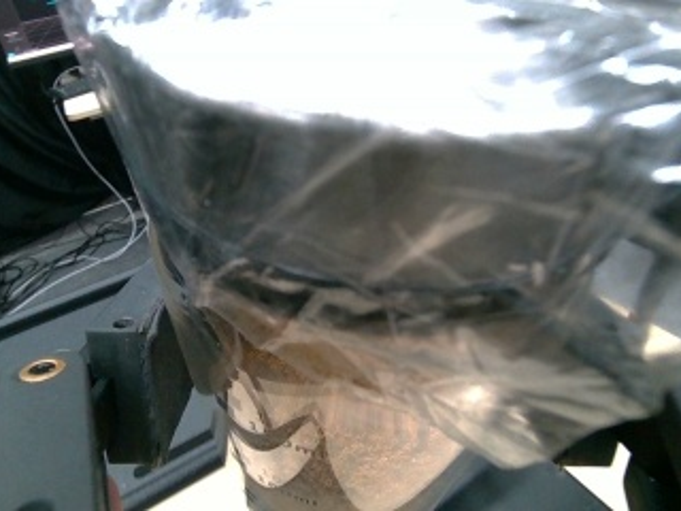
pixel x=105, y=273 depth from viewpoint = 179.7 centimetres
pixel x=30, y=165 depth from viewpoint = 177.2 centimetres
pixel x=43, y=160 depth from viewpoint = 179.6 centimetres
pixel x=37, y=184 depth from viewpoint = 180.4 centimetres
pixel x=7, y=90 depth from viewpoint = 162.9 centimetres
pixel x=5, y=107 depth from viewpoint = 163.1 centimetres
